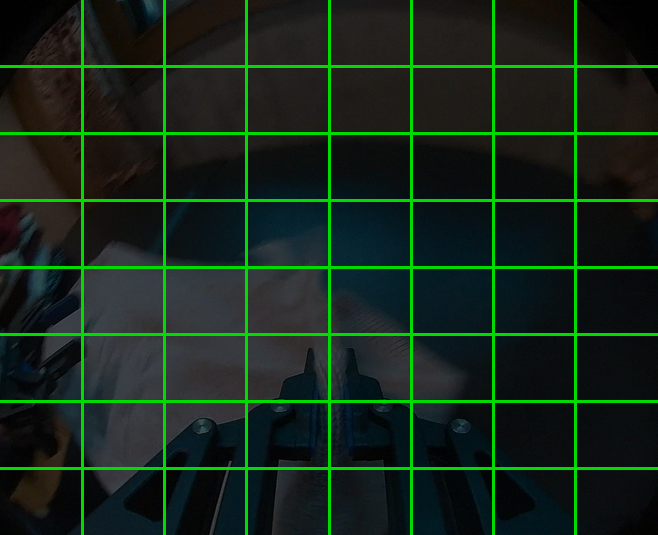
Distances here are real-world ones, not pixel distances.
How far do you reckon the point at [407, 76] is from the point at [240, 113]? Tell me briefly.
About 41.7cm apart.
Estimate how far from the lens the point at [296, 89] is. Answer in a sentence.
It's 43.6cm away.
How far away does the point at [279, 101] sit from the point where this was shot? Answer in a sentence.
That's 46.9cm.
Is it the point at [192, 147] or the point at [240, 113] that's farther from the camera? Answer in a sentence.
The point at [192, 147] lies farther out.
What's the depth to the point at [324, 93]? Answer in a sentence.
The camera is 43.1cm from the point at [324, 93].
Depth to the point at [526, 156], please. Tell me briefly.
Looks like 36.9cm.
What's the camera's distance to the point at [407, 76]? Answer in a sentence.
The point at [407, 76] sits about 34.5cm away.
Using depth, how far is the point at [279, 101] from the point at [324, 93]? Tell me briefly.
Straight line: 11.6cm.
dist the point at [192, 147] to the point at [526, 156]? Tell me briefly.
Straight line: 90.0cm.
